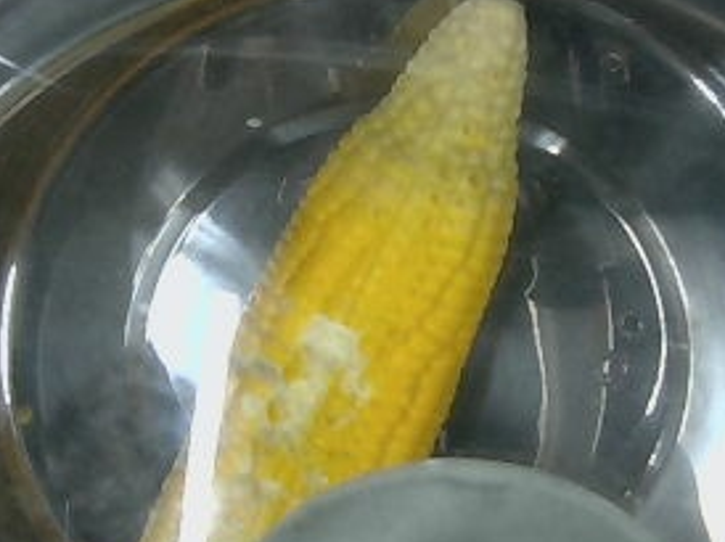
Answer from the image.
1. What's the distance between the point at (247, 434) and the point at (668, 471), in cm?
11.0 cm
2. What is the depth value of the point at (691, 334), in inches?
11.4 in
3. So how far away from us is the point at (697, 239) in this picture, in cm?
28.0 cm
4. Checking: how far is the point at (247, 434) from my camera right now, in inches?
9.7 in
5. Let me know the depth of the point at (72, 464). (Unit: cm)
27.5 cm
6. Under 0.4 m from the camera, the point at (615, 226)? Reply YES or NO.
YES
